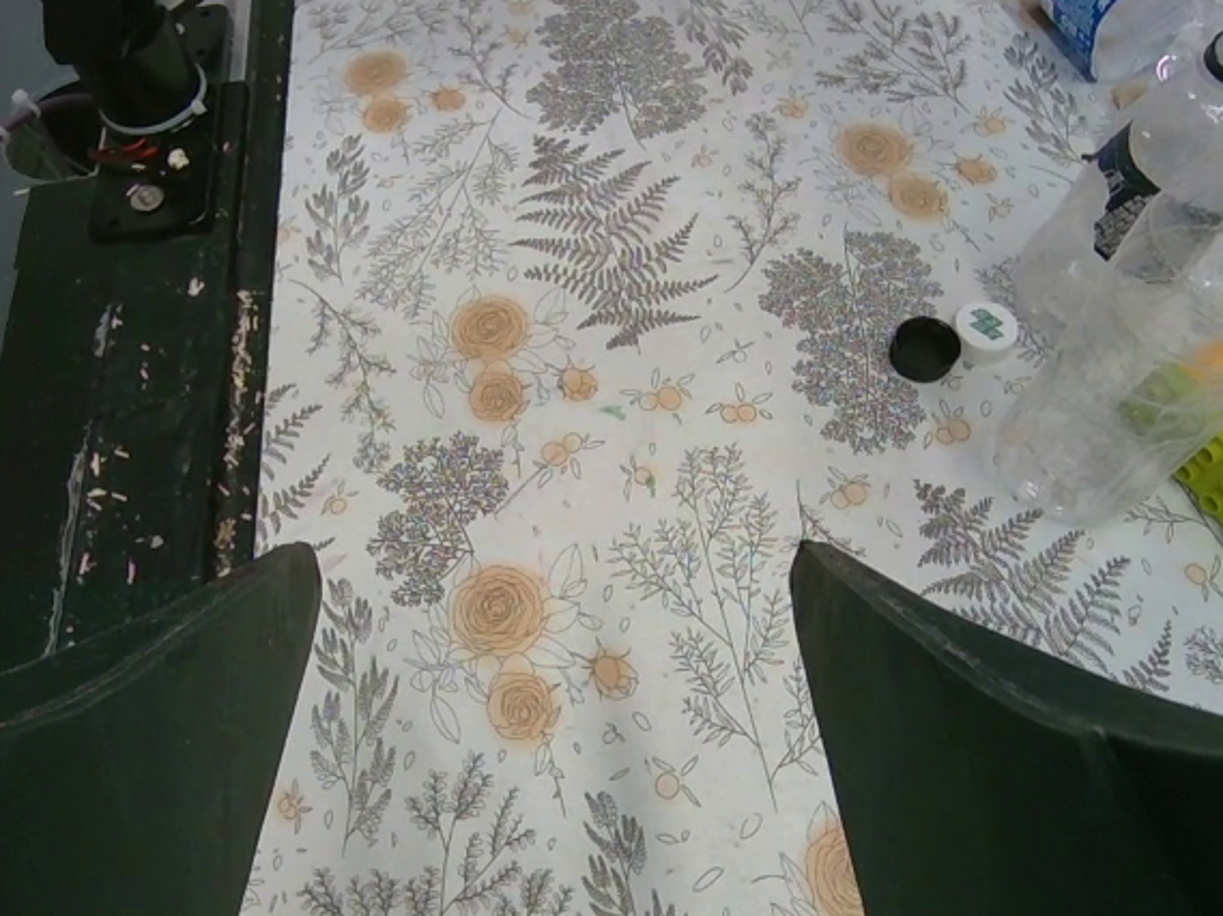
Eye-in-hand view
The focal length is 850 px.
Horizontal move in the image needed to bring the bottle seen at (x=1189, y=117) to the black cap seen at (x=927, y=347): left.
For the white cap seen at (x=987, y=327) to be centred across the width of the image, it must move to the left.
In image terms, the vertical direction the bottle must move to reach the black cap seen at (x=927, y=347) is down.
Toward the bottle, the white cap seen at (x=987, y=327) must move in the image in this vertical direction: up.
